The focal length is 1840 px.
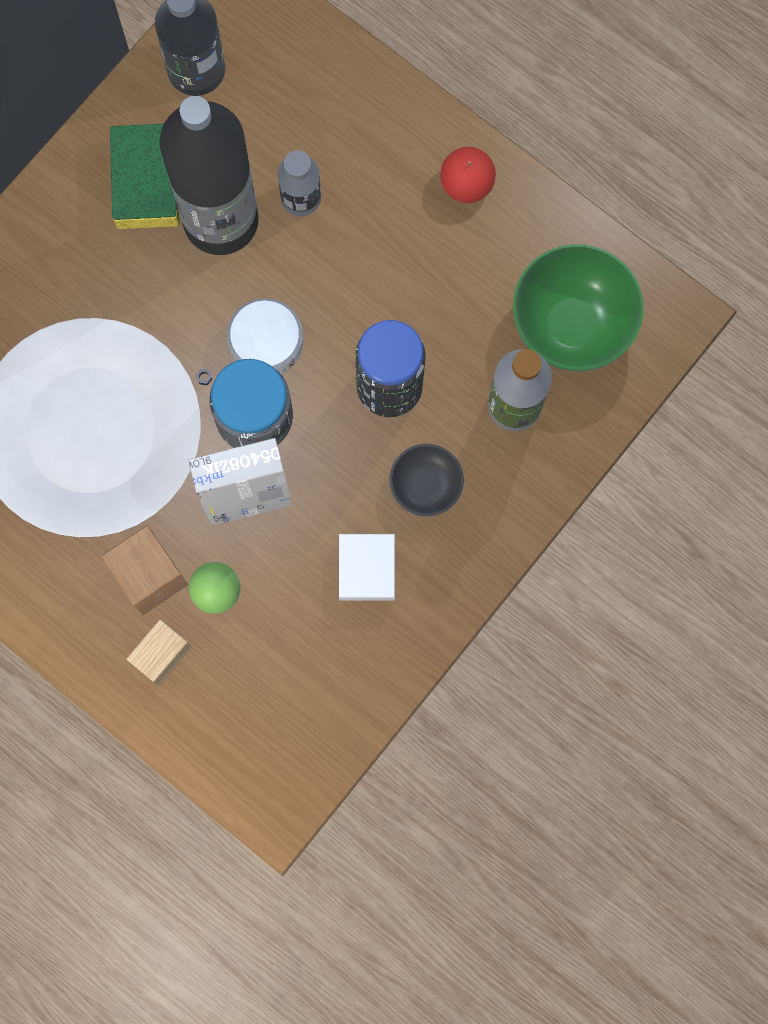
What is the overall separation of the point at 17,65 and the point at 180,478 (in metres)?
0.93

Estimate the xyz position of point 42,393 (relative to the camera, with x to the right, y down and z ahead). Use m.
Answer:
(-0.387, -0.134, 2.085)

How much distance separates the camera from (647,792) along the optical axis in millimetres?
2839

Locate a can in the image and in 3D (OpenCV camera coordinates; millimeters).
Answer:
(266, 333), at (-132, -201, 2068)

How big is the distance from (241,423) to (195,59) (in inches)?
16.70

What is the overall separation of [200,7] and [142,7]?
111.8cm

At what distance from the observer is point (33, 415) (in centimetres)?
208.1

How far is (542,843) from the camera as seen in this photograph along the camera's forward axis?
2823 mm

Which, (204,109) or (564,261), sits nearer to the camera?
(204,109)

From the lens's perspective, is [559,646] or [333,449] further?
[559,646]

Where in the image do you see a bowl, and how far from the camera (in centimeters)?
(578,307), 210.8 centimeters

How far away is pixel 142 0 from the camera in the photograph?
10.124 ft

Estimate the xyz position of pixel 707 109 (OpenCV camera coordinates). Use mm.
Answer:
(537, -668, 3054)

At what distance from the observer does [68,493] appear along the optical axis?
206.2cm

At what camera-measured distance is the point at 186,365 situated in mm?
2097

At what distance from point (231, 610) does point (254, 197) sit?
18.19 inches

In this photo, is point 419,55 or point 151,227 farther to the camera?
point 419,55

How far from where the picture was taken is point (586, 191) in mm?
3025

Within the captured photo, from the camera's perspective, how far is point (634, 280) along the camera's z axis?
2.05 metres
